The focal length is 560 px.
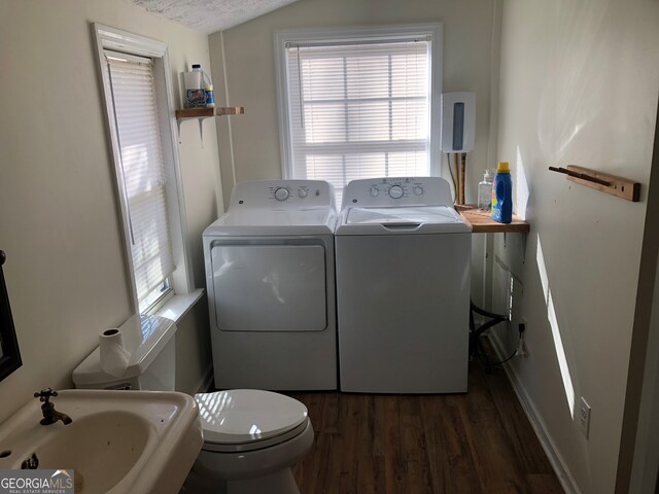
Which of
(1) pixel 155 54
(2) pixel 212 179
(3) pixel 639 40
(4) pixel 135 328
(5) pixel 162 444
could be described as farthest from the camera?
(2) pixel 212 179

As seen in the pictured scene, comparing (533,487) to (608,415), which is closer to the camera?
(608,415)

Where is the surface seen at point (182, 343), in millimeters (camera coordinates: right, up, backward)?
(-699, -459, -2646)

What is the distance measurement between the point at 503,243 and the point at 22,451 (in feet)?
8.17

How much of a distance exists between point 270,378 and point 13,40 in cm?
194

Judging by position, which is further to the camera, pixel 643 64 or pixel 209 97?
pixel 209 97

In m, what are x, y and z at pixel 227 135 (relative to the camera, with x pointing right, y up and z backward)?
(-0.60, 0.66, -3.26)

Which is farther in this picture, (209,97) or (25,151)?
(209,97)

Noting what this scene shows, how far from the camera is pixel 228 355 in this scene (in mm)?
2863

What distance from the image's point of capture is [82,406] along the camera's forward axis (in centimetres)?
145

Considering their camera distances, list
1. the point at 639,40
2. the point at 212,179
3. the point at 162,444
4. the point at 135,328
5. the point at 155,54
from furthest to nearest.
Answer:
the point at 212,179 > the point at 155,54 > the point at 135,328 > the point at 639,40 > the point at 162,444

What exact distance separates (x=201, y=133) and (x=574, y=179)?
1.88 meters

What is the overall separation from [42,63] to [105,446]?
108 cm

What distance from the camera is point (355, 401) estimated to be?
281 cm

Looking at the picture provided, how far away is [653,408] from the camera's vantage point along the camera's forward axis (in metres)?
1.49

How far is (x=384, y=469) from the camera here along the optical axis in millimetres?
2297

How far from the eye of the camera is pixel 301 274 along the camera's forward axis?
2.68 meters

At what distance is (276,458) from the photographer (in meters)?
1.80

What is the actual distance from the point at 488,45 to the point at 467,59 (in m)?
0.13

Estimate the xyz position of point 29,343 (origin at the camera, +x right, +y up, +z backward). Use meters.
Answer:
(-0.80, -0.26, -1.49)

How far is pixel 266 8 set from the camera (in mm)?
2969

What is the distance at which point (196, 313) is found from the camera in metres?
2.85

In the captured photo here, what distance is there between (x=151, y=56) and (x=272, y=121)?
3.23 ft
